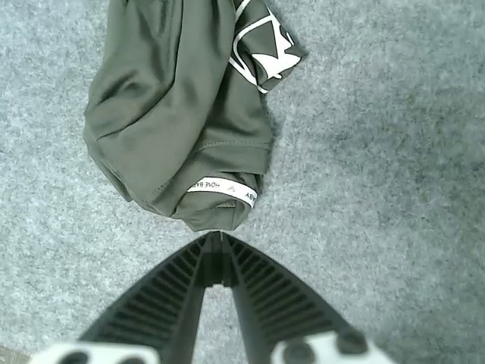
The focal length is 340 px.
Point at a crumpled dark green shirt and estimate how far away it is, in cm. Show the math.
Location: (175, 114)
Edge pixels: (92, 84), (271, 125)
Size in the image = √((271 - 92)² + (125 - 84)²) = 184 px
Actual size ≈ 12.2 cm
Distance from the camera = focal length · actual size / size in the image = 340 · 12.2 / 184 = 22.5 cm
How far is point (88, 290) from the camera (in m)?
0.277
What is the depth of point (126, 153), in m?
0.222
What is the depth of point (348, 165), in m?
0.242
